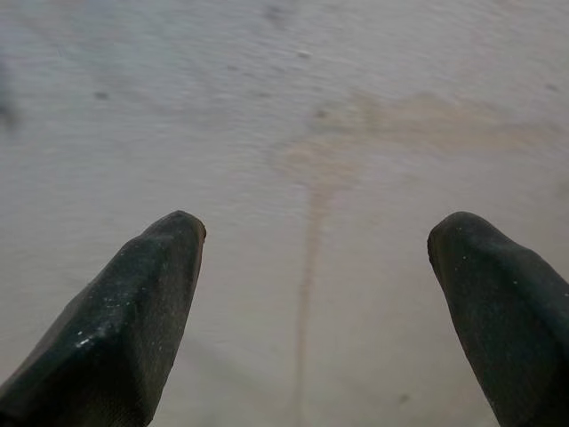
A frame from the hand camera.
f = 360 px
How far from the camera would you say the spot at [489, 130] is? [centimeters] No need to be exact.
22 cm or so.
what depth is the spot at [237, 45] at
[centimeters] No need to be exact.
Estimated at 18 cm.
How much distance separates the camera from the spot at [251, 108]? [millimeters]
Depth: 197 mm.
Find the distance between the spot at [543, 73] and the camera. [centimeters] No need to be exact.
Roughly 20 cm from the viewpoint.
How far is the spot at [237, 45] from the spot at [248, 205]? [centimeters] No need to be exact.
They're about 10 cm apart.
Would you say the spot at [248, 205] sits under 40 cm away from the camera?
yes
